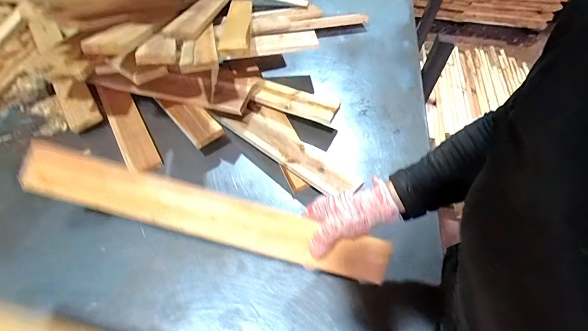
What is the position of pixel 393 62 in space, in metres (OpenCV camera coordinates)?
(0.258, -0.267, 0.818)

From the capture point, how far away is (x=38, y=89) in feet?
2.355

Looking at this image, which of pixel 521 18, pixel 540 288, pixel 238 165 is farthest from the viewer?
pixel 521 18

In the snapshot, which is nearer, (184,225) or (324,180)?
(184,225)

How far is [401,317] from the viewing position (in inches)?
17.88

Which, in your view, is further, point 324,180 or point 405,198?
point 324,180

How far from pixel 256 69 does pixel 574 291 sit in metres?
0.728

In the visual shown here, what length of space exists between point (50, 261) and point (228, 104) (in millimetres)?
387

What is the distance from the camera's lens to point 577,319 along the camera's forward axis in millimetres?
146

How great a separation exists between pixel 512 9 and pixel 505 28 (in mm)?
132

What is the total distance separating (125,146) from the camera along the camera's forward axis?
0.608 meters

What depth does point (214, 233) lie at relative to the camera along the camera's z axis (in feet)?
1.352

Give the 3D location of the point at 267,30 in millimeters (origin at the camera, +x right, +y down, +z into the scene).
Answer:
(-65, -336, 785)

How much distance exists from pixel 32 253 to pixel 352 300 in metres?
0.505

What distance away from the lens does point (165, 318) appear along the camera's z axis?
1.475ft

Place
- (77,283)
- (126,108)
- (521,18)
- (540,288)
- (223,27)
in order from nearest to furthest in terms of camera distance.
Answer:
(540,288) → (77,283) → (126,108) → (223,27) → (521,18)

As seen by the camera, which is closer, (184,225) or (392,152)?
(184,225)

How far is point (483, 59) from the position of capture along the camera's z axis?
112.3 cm

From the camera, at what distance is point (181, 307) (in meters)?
0.460

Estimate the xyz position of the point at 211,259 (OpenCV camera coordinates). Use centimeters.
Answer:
(-13.2, 15.0, 50.0)

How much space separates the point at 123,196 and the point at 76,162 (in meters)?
0.084

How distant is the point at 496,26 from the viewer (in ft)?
6.650

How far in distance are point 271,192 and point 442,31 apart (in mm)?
2024
